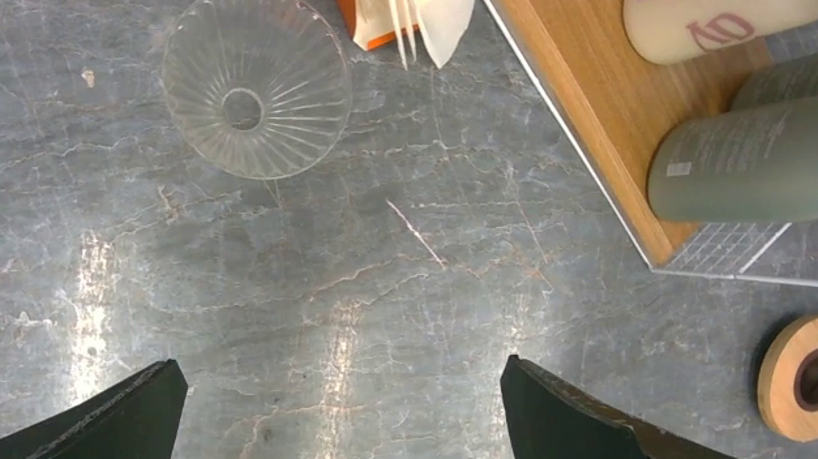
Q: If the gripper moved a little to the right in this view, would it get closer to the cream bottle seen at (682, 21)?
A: yes
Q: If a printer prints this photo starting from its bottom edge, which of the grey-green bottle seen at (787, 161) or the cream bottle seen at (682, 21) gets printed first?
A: the grey-green bottle
